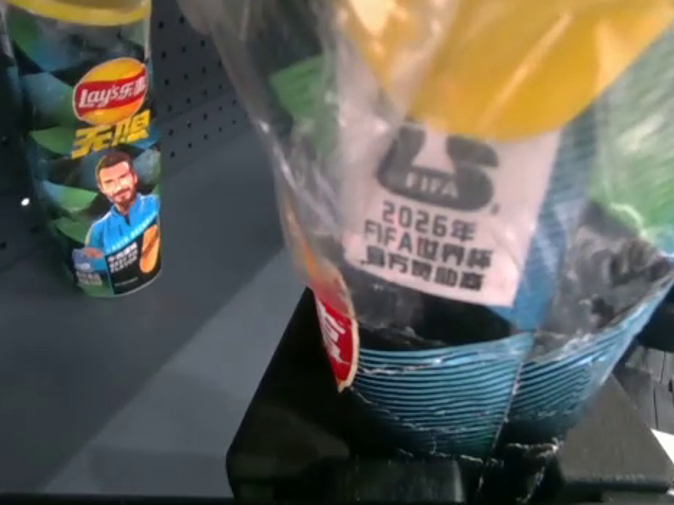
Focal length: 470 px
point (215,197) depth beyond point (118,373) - 173 millimeters.
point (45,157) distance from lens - 285 millimeters.
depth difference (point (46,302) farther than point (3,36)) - 96 millimeters.
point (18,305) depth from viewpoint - 342 millimeters.
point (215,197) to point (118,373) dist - 218 millimeters.
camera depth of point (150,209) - 352 millimeters.
